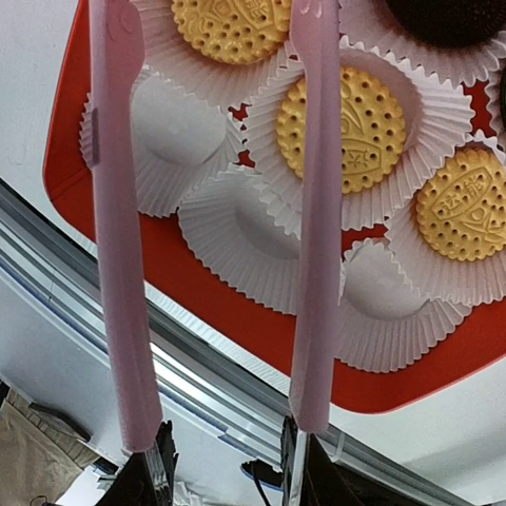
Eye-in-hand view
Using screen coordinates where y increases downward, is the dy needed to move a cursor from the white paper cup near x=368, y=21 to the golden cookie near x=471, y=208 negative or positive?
positive

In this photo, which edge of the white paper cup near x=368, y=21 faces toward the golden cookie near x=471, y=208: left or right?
right

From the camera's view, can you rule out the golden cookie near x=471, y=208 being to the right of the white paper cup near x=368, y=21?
no

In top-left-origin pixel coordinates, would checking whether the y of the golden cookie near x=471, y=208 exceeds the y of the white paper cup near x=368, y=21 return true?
yes

